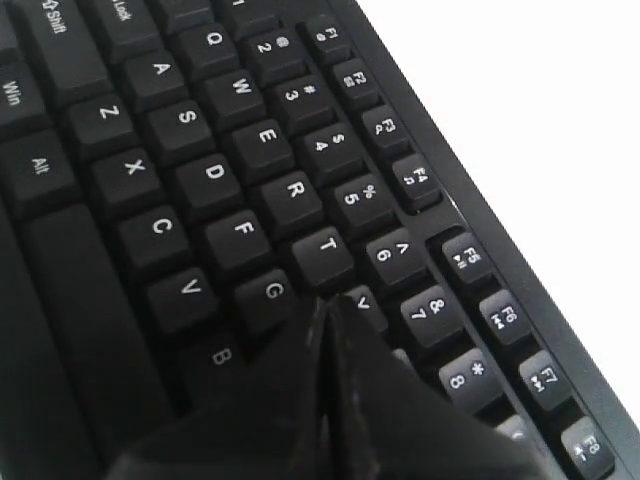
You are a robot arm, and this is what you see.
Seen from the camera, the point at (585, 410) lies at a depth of 14 cm.
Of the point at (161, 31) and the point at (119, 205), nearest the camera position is the point at (119, 205).
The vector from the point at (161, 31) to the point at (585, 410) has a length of 17 cm.
